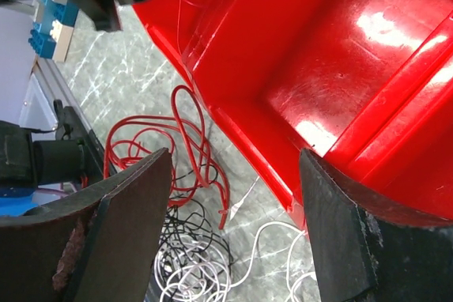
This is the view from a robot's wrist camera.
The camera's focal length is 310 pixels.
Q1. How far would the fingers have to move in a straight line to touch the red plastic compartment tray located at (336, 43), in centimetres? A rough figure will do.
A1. 13

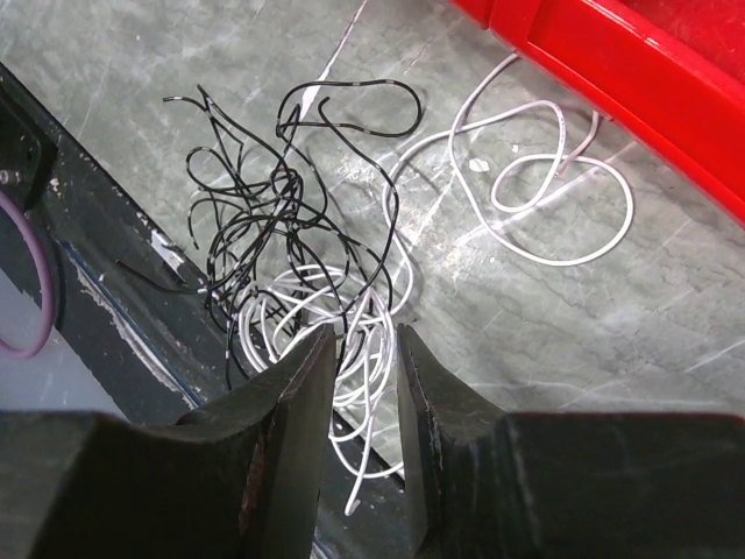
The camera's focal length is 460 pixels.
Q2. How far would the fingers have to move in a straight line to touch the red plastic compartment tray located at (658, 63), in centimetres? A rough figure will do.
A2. 11

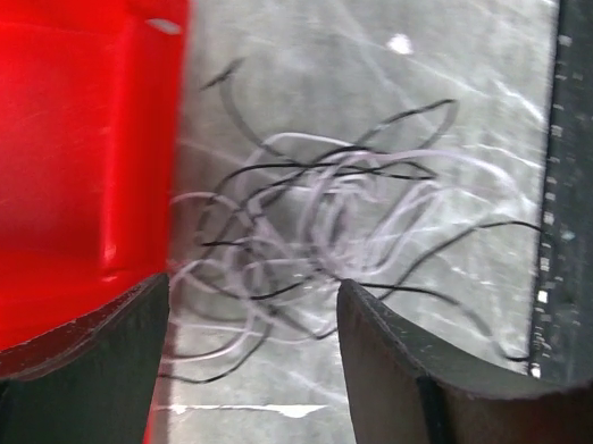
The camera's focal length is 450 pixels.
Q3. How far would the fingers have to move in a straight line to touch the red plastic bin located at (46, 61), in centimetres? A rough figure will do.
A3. 14

